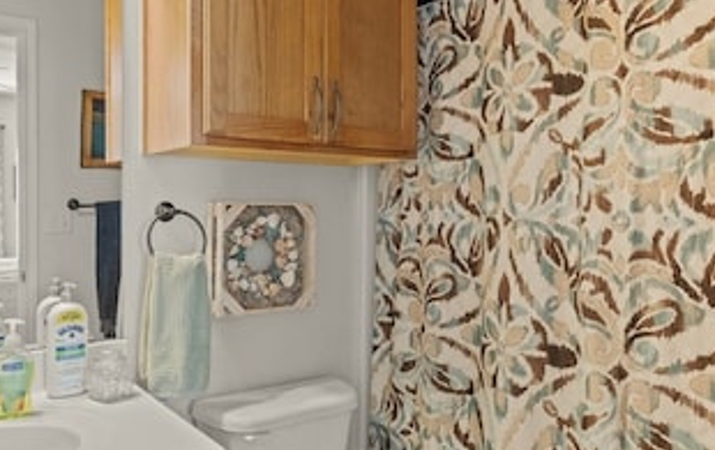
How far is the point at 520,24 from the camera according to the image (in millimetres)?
1636

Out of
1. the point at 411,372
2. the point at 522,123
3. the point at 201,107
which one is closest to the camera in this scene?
the point at 201,107

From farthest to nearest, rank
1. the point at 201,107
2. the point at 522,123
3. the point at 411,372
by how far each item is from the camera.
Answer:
the point at 411,372, the point at 522,123, the point at 201,107

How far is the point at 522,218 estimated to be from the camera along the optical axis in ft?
5.38

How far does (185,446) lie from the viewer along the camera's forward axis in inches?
46.5

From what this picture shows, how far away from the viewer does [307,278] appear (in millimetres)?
1936

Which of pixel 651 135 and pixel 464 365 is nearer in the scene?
pixel 651 135

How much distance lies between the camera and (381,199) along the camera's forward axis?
2.07 meters

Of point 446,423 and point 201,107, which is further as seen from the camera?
point 446,423

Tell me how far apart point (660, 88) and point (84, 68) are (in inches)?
53.0

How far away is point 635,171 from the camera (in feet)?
4.63

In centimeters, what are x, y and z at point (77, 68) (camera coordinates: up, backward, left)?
(39, -152, 71)

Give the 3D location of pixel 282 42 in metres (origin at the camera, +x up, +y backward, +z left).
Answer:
(0.44, -1.49, 0.18)

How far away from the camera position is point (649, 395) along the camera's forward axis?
1.39 metres

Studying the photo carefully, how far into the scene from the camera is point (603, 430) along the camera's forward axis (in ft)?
4.81

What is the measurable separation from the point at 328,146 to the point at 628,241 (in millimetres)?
735

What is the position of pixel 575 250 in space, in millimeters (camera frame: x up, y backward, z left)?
(-61, -1536, -520)

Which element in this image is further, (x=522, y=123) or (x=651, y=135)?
(x=522, y=123)

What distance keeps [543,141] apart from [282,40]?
0.69m

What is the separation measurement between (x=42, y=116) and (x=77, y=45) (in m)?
0.20

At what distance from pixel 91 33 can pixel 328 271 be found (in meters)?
0.99

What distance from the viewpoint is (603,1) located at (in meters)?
1.47

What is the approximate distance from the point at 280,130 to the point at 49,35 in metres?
0.62
